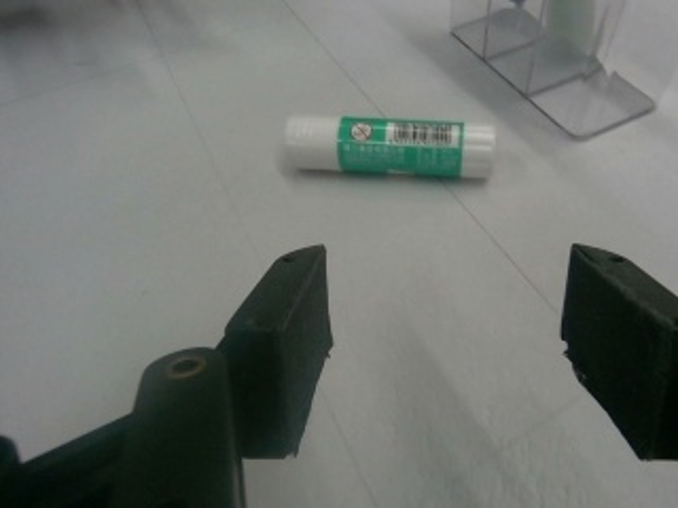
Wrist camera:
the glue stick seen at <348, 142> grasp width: 0.9 inches
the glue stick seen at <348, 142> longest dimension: 3.7 inches
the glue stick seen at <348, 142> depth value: 8.2 inches
